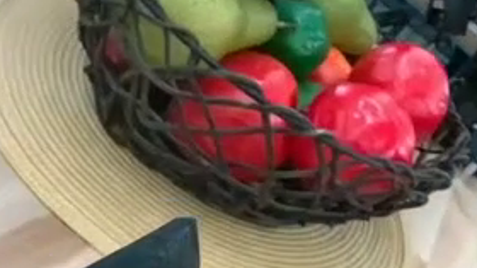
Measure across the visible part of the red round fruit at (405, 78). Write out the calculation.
Physical size ≈ 7.3 cm
Edges: (374, 51), (445, 114)
Size in the image = √((445 − 374)² + (114 − 51)²) = 95 px
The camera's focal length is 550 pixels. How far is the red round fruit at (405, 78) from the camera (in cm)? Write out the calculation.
Depth = focal length × physical size / size in the image = 550 × 7.3 / 95 = 42.3 cm
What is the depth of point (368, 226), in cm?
47.3
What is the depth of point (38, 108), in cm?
32.7
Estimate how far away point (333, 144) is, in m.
0.274
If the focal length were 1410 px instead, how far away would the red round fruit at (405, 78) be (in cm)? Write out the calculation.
Depth = focal length × physical size / size in the image = 1410 × 7.3 / 95 = 108.3 cm
